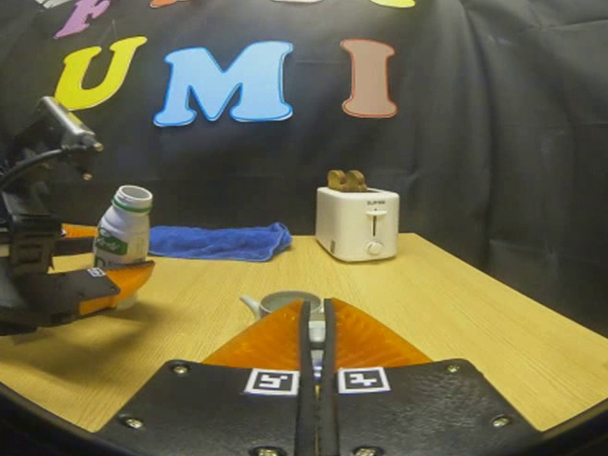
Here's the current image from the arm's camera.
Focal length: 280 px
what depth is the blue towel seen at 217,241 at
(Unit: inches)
about 23.8 in
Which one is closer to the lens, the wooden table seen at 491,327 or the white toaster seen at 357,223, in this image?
the wooden table
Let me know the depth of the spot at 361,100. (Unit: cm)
about 68.2 cm
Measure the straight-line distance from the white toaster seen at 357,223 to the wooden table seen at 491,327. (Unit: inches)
about 13.5 in
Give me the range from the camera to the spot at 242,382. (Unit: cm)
about 6.7 cm
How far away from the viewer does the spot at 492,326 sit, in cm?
about 28.9 cm
